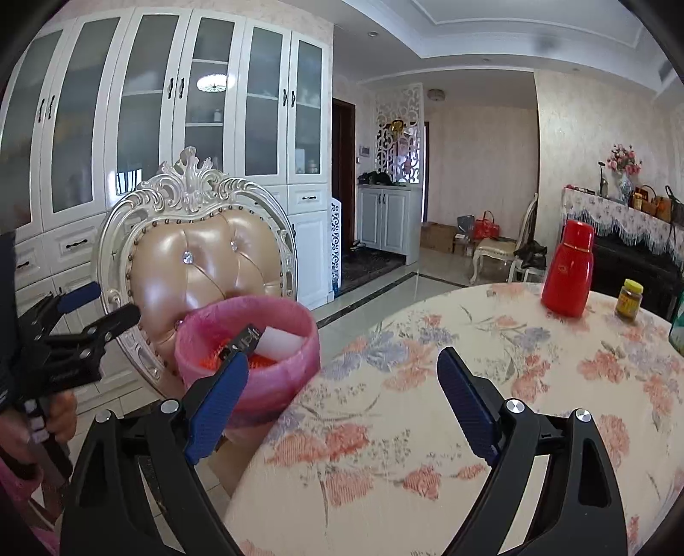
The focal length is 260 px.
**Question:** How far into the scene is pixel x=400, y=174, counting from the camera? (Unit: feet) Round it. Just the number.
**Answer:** 11

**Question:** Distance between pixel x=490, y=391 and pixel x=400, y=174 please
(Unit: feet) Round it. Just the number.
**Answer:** 12

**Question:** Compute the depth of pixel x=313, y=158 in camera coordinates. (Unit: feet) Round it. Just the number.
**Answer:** 6

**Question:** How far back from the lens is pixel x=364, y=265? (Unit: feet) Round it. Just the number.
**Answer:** 10

